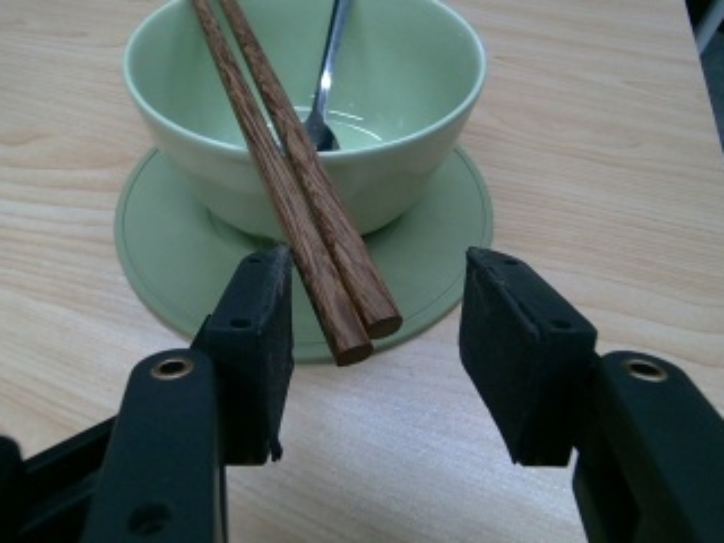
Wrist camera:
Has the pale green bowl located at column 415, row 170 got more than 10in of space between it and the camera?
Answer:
No
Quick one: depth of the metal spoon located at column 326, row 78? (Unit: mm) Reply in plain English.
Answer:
From the viewpoint of this photo, the metal spoon located at column 326, row 78 is 199mm away.
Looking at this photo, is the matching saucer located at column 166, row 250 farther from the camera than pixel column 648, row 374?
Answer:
Yes
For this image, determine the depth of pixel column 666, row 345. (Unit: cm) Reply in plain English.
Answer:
The range from the camera to pixel column 666, row 345 is 18.2cm.
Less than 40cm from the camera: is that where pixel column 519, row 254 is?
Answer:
Yes
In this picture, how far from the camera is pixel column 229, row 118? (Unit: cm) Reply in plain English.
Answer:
From the viewpoint of this photo, pixel column 229, row 118 is 21.3cm away.
